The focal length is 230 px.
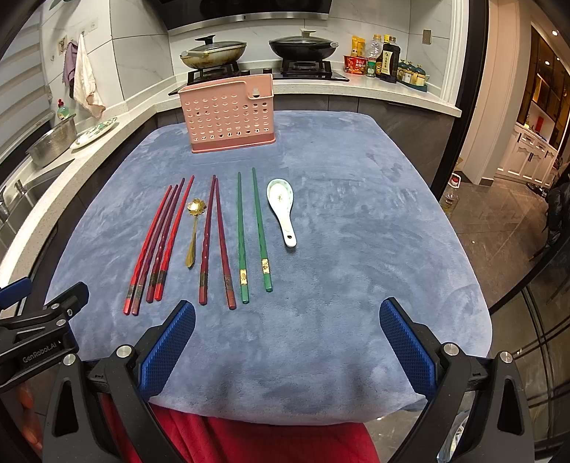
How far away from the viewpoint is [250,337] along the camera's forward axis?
20.6 cm

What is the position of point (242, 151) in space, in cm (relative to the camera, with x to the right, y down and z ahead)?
(-8.8, -16.4, 44.4)

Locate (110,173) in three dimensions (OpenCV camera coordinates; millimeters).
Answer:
(-506, -172, 507)

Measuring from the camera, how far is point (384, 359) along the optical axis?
180mm

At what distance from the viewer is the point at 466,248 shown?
47.17 inches

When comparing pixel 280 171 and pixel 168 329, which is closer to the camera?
pixel 168 329

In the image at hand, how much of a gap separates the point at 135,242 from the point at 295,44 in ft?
3.143

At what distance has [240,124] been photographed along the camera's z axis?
0.421 m

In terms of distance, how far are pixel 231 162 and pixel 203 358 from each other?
34.3 cm

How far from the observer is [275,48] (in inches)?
31.46

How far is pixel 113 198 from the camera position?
37.1cm

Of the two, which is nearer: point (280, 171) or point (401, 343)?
point (401, 343)

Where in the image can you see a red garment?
[265,445]

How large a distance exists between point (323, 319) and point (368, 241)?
0.399ft

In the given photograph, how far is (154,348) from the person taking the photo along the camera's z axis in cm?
6.9

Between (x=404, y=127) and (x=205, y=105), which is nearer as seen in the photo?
(x=205, y=105)

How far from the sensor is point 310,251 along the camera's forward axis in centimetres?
27.3

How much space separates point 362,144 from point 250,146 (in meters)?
0.245
